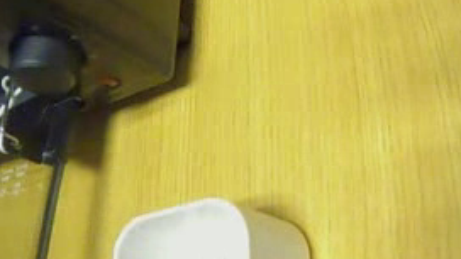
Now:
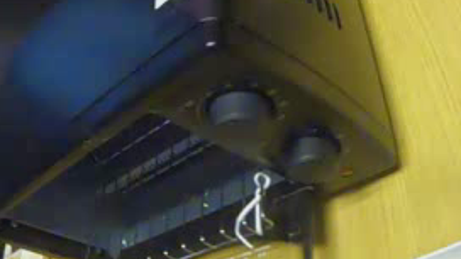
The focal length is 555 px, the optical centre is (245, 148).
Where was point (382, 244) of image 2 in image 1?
[150, 176]
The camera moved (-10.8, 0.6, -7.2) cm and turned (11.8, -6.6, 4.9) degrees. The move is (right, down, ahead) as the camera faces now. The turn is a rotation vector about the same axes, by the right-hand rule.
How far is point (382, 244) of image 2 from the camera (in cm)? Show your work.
Same point in image 1: (150, 176)
Lens distortion: too large to triangulate
Depth ≈ 37.1 cm
